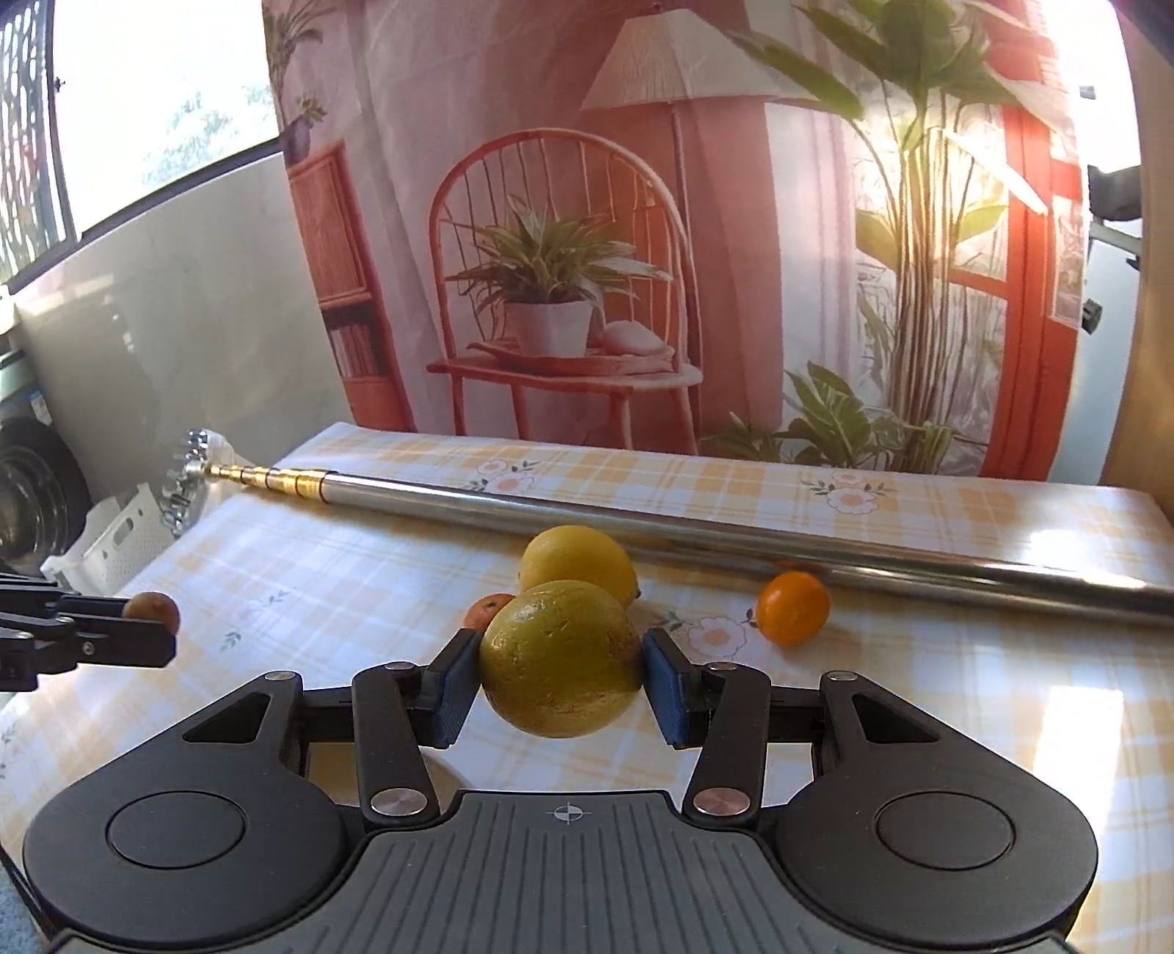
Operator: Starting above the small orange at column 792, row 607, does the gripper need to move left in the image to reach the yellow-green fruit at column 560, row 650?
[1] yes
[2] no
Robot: [1] yes
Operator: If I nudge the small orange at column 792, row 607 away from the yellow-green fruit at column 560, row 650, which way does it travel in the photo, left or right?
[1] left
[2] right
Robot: [2] right
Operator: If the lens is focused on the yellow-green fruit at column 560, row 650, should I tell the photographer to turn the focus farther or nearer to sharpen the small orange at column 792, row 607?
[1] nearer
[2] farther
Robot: [2] farther
